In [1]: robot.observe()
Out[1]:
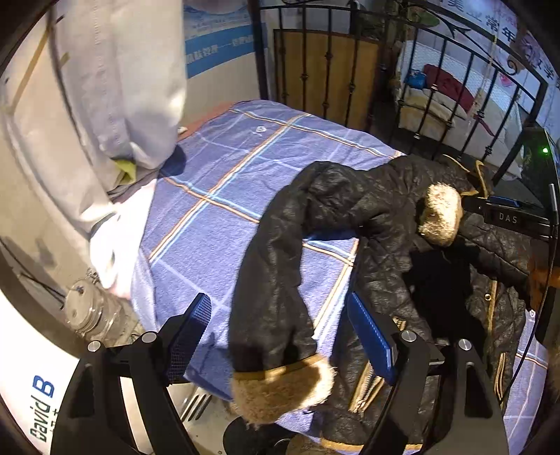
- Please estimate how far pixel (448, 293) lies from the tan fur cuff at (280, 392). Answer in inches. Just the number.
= 10.9
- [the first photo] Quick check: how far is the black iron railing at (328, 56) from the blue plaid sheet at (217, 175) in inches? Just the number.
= 29.7
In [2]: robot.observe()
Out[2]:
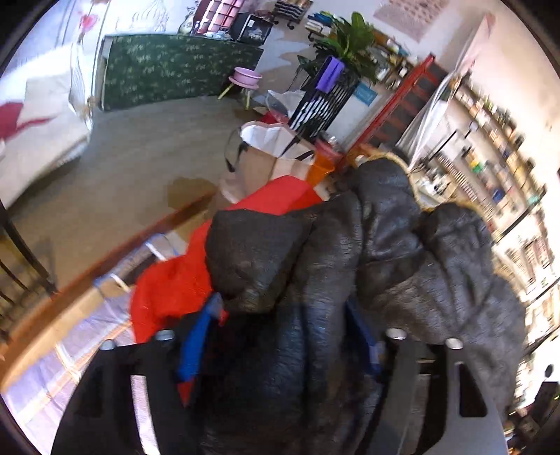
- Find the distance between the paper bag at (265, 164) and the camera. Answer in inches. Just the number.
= 27.0
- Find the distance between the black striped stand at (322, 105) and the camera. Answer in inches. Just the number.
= 59.7
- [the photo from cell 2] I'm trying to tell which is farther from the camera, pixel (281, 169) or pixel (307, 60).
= pixel (307, 60)
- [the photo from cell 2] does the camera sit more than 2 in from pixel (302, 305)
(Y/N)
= Y
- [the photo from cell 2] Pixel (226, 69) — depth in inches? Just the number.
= 70.6
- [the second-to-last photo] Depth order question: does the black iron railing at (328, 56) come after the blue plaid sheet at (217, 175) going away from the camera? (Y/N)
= Y
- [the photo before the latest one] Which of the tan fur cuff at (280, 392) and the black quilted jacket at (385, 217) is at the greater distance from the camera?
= black quilted jacket
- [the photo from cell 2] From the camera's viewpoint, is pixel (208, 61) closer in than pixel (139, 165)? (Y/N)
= N
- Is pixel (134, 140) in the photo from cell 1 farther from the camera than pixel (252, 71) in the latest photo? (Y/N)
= N
